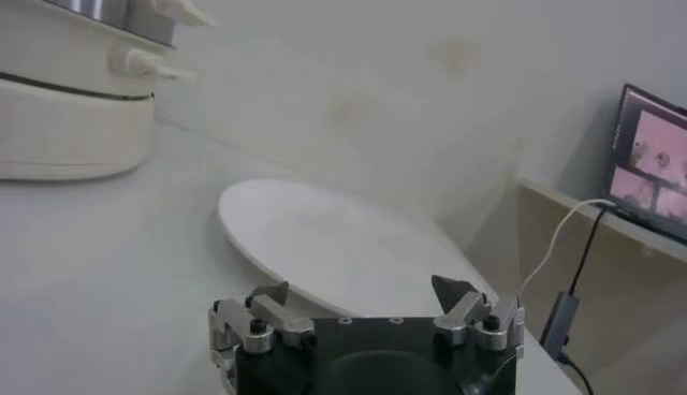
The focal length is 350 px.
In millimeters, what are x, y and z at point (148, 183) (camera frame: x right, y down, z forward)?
(-229, -24, 407)

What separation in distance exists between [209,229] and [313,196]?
0.609ft

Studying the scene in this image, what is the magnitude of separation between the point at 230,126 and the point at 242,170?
0.467 feet

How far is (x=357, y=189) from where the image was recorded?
73.2 centimetres

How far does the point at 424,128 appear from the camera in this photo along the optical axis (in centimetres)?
70.9

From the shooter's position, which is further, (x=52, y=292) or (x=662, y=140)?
(x=662, y=140)

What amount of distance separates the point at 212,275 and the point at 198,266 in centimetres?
1.5

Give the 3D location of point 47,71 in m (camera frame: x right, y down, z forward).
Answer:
(-0.235, -0.105, 0.276)

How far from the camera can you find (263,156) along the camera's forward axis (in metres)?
0.700

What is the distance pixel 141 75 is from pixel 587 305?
95.3cm

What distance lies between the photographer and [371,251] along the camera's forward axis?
1.477 feet

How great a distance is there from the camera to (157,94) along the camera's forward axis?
0.656 m

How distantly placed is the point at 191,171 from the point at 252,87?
0.246 metres

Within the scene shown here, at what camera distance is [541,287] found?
77.5cm

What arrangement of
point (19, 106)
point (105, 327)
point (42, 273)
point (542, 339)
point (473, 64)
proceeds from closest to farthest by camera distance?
point (105, 327) → point (42, 273) → point (19, 106) → point (542, 339) → point (473, 64)

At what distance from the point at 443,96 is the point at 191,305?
0.609 metres

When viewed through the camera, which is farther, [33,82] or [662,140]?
[662,140]

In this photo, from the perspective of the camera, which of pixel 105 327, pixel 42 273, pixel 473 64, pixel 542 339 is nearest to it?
pixel 105 327

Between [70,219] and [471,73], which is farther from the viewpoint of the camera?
[471,73]

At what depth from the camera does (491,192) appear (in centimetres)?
75.9

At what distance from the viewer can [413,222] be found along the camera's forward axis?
0.697 m

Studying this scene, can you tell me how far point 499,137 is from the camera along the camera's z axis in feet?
2.383

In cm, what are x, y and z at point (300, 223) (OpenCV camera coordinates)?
(-5.9, 2.5, 45.0)
